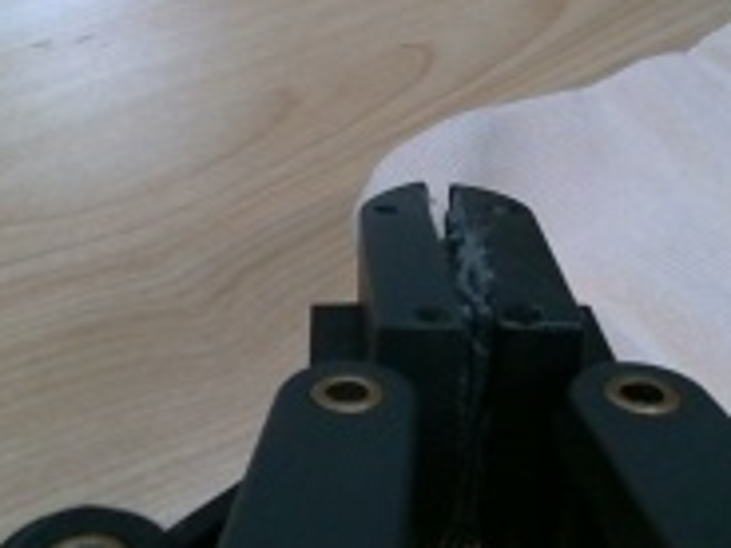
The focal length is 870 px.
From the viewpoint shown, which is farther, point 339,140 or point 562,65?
point 562,65

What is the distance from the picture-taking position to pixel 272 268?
186 millimetres

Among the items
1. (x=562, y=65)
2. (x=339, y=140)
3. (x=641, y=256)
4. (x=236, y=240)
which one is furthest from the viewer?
(x=562, y=65)

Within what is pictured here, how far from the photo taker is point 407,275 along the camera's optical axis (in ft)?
0.288

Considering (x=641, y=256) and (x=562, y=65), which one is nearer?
(x=641, y=256)

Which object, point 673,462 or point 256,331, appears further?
point 256,331

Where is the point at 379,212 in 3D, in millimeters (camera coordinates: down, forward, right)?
(-7, 100, 2)

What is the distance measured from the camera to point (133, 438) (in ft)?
0.525

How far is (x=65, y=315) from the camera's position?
0.173 meters

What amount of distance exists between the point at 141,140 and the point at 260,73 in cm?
3.7

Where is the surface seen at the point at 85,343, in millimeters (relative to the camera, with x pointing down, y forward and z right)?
(14, 170, -56)

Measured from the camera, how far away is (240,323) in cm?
17.7

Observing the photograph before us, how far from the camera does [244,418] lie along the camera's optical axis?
0.165m

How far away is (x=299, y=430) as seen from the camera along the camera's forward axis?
6.9cm

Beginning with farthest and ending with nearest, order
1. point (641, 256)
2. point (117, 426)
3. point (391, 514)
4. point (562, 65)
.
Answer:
point (562, 65), point (117, 426), point (641, 256), point (391, 514)

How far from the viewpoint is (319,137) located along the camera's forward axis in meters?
0.209

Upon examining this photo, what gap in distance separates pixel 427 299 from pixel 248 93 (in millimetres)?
145

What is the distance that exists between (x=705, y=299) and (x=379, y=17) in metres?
0.152

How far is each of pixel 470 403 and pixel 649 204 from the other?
0.184 feet

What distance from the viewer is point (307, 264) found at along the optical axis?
0.187 meters

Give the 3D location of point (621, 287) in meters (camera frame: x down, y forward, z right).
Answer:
(0.002, 0.111, 0.033)

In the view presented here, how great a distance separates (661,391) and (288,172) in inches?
5.51

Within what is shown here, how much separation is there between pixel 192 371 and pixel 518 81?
0.119 meters
